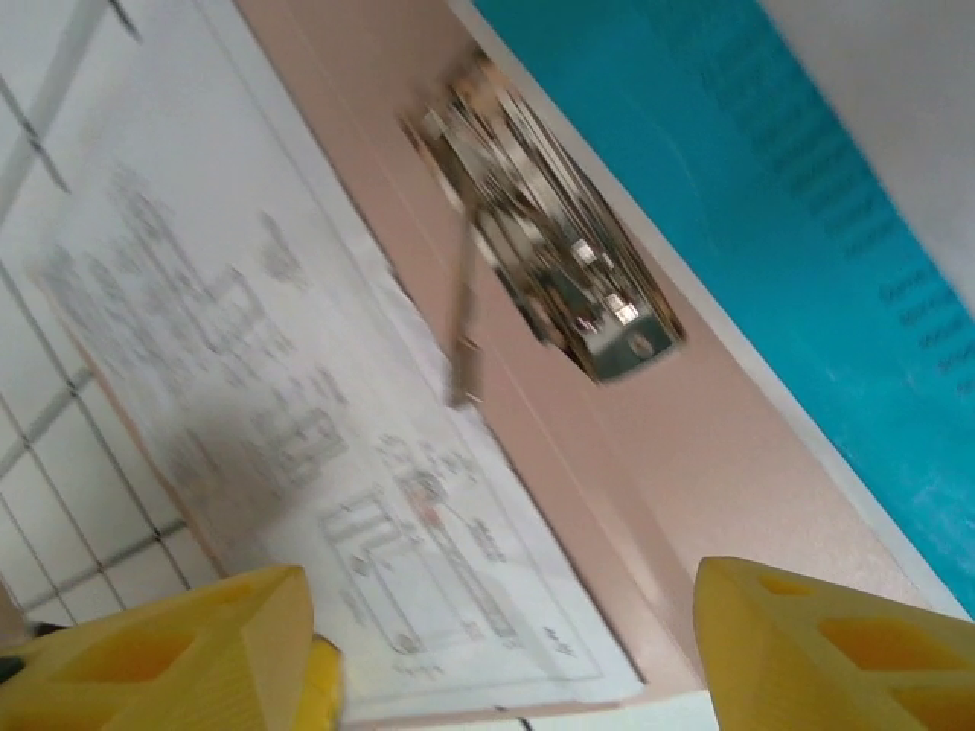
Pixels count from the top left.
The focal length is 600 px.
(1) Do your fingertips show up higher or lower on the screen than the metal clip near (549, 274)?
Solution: lower
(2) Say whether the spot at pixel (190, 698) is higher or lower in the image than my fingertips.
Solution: lower
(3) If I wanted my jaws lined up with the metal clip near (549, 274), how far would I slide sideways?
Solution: right by 1.6cm
